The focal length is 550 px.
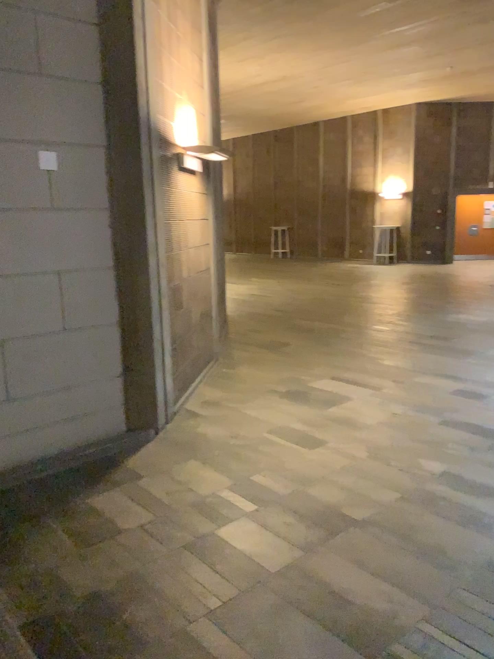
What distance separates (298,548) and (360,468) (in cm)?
94

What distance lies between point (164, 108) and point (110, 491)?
3097 mm

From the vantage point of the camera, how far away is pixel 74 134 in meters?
3.54

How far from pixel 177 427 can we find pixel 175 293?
1.10 m

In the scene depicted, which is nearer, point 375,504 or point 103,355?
point 375,504

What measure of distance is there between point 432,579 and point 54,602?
163cm

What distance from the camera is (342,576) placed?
7.93ft

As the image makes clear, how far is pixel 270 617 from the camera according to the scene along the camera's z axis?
7.13ft

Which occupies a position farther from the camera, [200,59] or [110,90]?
[200,59]

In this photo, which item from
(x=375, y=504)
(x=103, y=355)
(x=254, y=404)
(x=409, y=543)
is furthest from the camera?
(x=254, y=404)

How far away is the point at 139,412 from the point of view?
4055 mm

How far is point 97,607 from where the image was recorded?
7.42 feet

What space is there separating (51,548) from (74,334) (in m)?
1.49

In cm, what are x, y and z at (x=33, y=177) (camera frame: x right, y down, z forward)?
(-132, -90, 340)

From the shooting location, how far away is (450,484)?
10.5 feet

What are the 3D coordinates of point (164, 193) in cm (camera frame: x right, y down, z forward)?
(-64, -101, 429)

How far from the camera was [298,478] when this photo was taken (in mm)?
3328

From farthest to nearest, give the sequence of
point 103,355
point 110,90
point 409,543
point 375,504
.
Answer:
point 103,355
point 110,90
point 375,504
point 409,543

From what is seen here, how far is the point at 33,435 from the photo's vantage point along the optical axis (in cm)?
362

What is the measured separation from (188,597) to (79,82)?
121 inches

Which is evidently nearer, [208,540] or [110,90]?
[208,540]

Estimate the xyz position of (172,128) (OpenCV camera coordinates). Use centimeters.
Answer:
(-62, -164, 462)

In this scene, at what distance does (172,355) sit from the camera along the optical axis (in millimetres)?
4488
